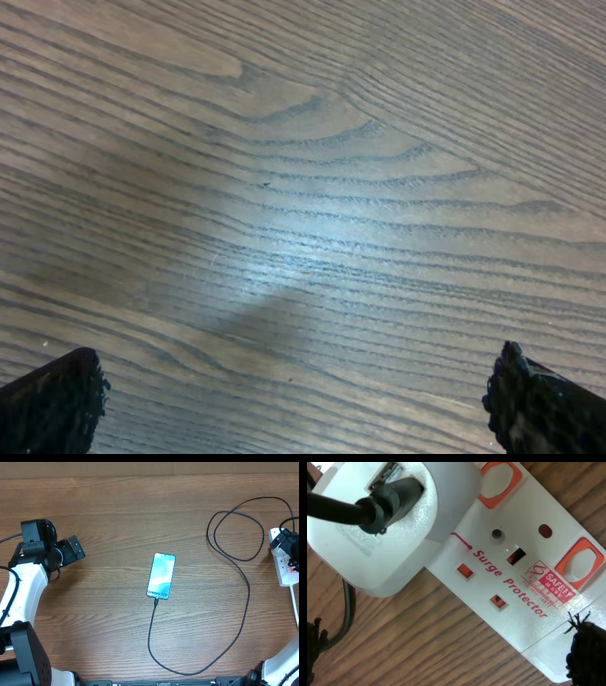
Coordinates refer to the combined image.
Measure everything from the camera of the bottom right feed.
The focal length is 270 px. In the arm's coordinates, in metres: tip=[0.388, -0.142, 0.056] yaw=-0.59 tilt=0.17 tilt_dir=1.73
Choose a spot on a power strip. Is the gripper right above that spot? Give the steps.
Power strip: pixel (540, 588)
Spot straight below the gripper: (457, 585)
Gap right in the picture ~ 0.039 m
Gap up in the picture ~ 0.003 m
Picture right, in the arm's axes = (cos(yaw), sin(yaw)) = (cos(-0.59), sin(-0.59)) = (0.831, -0.556)
Picture up, in the arm's axes = (-sin(yaw), cos(yaw)) = (0.556, 0.831)
Move = gap right * picture right + gap up * picture up = 0.039 * (0.831, -0.556) + 0.003 * (0.556, 0.831) = (0.034, -0.019) m
Goal = tip + move = (0.388, -0.142) + (0.034, -0.019) = (0.422, -0.161) m
Length of the move = sqrt(0.034**2 + (-0.019)**2) = 0.039 m
Lined up (within 0.02 m)? 0.039 >= 0.02, so no
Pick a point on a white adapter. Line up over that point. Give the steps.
White adapter: pixel (381, 559)
Spot straight below the gripper: (457, 585)
Gap right in the picture ~ -0.024 m
Gap up in the picture ~ 0.026 m
Picture right, in the arm's axes = (cos(yaw), sin(yaw)) = (cos(-0.59), sin(-0.59)) = (0.831, -0.556)
Picture up, in the arm's axes = (-sin(yaw), cos(yaw)) = (0.556, 0.831)
Move = gap right * picture right + gap up * picture up = -0.024 * (0.831, -0.556) + 0.026 * (0.556, 0.831) = (-0.005, 0.035) m
Goal = tip + move = (0.388, -0.142) + (-0.005, 0.035) = (0.383, -0.107) m
Length of the move = sqrt((-0.005)**2 + 0.035**2) = 0.035 m
Already lined up (within 0.02 m)? 0.035 >= 0.02, so no
